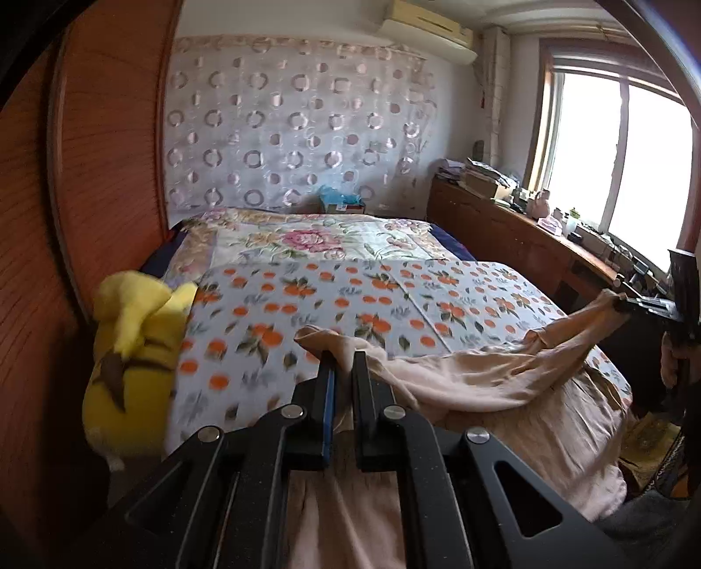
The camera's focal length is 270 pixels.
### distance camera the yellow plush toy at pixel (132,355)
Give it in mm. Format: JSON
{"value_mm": 303}

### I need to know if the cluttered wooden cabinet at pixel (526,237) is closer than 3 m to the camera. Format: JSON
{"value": true}

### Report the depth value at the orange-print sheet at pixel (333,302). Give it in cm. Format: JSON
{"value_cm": 35.5}

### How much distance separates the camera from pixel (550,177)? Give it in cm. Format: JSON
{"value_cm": 151.1}

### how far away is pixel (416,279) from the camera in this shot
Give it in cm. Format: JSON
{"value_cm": 43.7}

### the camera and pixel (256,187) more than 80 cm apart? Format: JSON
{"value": true}

